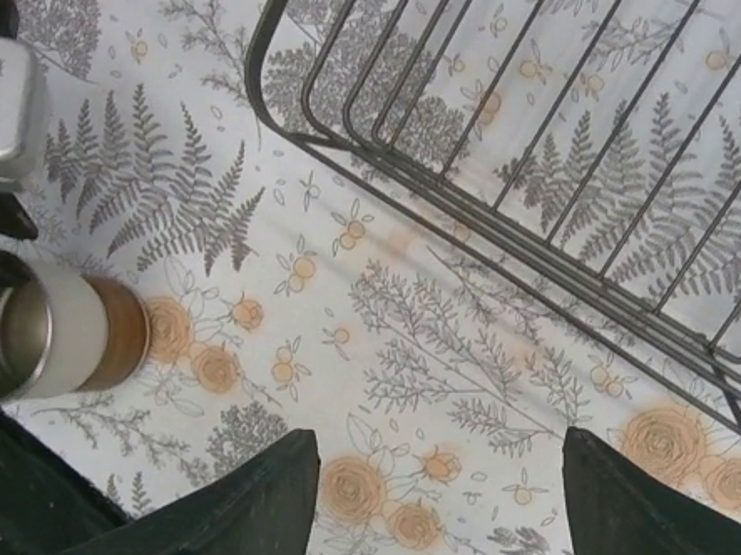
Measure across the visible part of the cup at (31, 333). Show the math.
Real size ≈ 5.8 cm
Edge pixels: (23, 285), (42, 399)
Size in pixels = √((42 − 23)² + (399 − 285)²) = 116 px
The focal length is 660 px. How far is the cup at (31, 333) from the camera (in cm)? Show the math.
Depth = focal length × real size ÷ size in pixels = 660 × 5.8 ÷ 116 = 33.0 cm
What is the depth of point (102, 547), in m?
0.081
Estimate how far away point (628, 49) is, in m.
0.315
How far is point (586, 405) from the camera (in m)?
0.342
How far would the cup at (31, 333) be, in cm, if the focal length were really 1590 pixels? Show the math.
Depth = focal length × real size ÷ size in pixels = 1590 × 5.8 ÷ 116 = 79.5 cm
